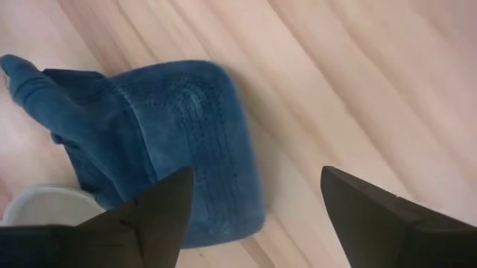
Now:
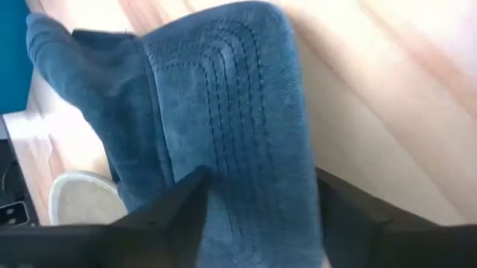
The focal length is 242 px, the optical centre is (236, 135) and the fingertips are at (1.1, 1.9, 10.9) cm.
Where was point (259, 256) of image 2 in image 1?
[227, 224]
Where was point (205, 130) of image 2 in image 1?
[185, 150]
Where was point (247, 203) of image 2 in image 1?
[218, 191]
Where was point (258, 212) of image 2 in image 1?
[226, 196]
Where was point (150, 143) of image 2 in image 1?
[137, 162]
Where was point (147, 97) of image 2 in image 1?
[130, 128]
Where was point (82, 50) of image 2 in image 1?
[67, 92]
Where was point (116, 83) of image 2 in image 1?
[104, 120]
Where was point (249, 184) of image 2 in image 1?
[219, 179]
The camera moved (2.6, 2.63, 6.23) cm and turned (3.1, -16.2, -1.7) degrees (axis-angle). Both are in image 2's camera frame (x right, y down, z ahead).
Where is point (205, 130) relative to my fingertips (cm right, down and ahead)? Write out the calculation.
Same point in image 1: (185, 150)
Lens distortion: small
With the camera's turn undone = (185, 150) rotated by (-3.1, 16.2, 1.7) degrees = (254, 162)
Disparity in x = 254 − 205 = 49 px
Pixels from centre = 254 − 236 = 18 px
Depth = (focal length × move right − pixels from centre × move ahead) ÷ disparity = (242 × 2.6 − 18 × 6.23) ÷ 49 = (629.2 − 112.14) ÷ 49 = 517.06 ÷ 49 = 10.6 cm
Right of the camera = (x − centre x) × depth ÷ focal length = (205 − 236) × 10.6 ÷ 242 = -1.4 cm
Down from the camera = (y − centre y) × depth ÷ focal length = (130 − 135) × 10.6 ÷ 242 = -0.2 cm
From the fingertips = (right, down, depth) − fingertips = (-1.4, -0.2, 10.6) − (1.1, 1.9, 10.9) = (-2.5, -2.1, -0.3) cm
Would closing now pinch that exact spot? no
